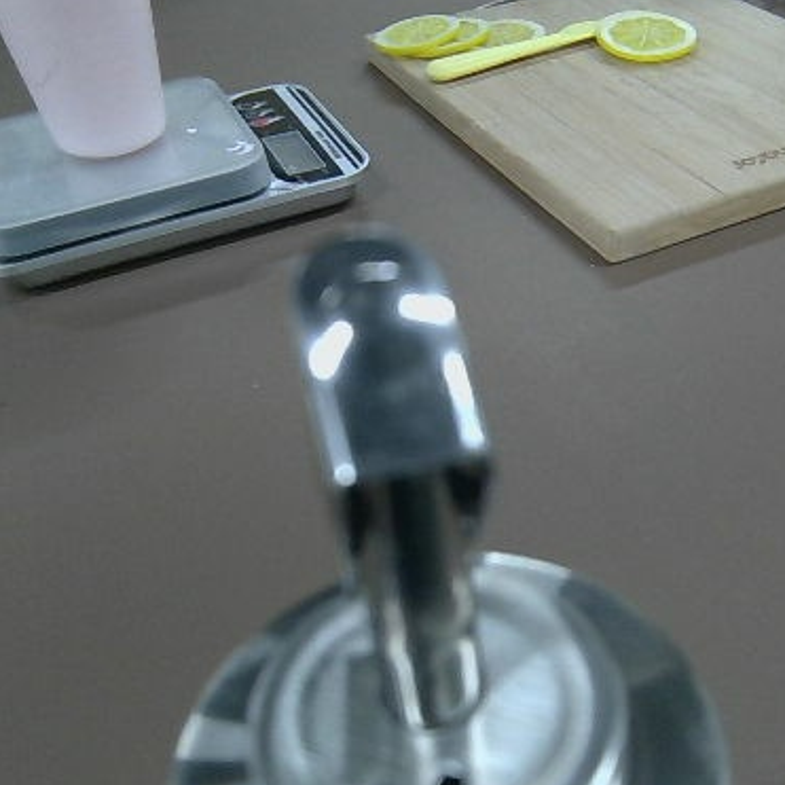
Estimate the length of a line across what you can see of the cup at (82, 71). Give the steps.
Real size: about 6.3 cm
Endpoints: (23, 80), (157, 60)
Size in pixels = sqrt((157 - 23)^2 + (80 - 60)^2) = 135 px
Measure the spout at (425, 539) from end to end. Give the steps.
Real size: about 6.1 cm
Endpoints: (352, 238), (467, 711)
Size in pixels = sqrt((467 - 352)^2 + (711 - 238)^2) = 487 px
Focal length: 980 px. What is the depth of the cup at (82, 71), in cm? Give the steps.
Distance from the camera = focal length * real size / size in pixels = 980 * 6.3 / 135 = 45.7 cm
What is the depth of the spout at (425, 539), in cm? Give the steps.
Distance from the camera = focal length * real size / size in pixels = 980 * 6.1 / 487 = 12.3 cm
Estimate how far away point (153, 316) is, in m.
0.459
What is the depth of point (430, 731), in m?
0.125
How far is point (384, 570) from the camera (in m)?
0.113
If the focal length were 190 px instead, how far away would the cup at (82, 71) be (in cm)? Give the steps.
Distance from the camera = focal length * real size / size in pixels = 190 * 6.3 / 135 = 8.9 cm
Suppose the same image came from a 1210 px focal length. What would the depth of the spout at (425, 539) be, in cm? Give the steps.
Distance from the camera = focal length * real size / size in pixels = 1210 * 6.1 / 487 = 15.2 cm
